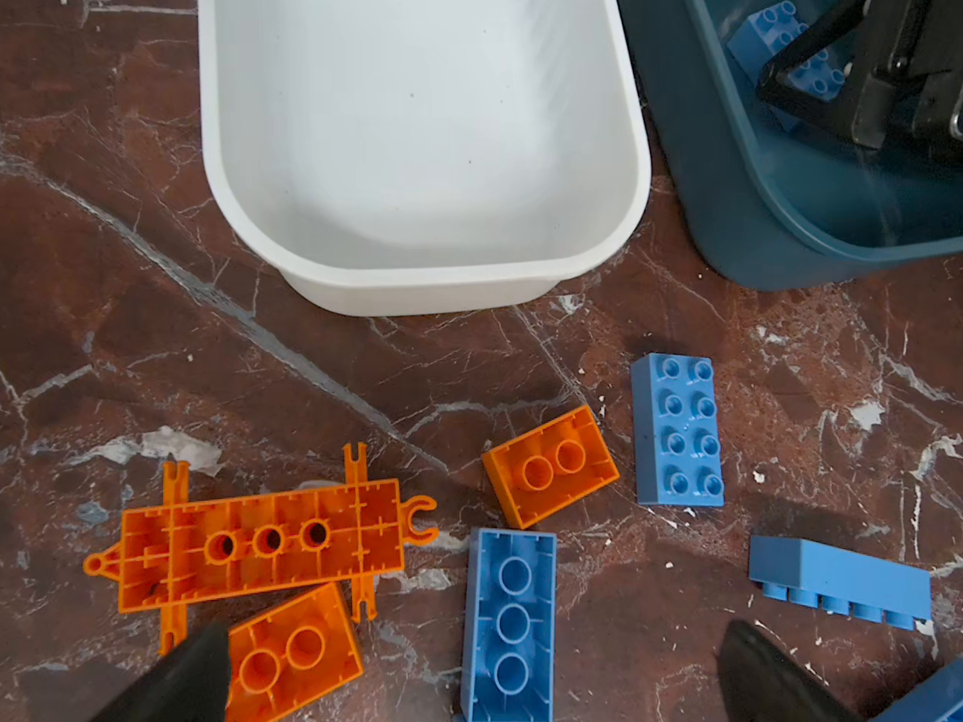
If the gripper swept sideways toward the blue brick at (676, 410), which of its sides, left or right, would the gripper reach last, as seen from the camera?
Options: right | left
right
Would a small move of the gripper to the camera's left take it farther from the blue brick at (676, 410)?
Options: yes | no
yes
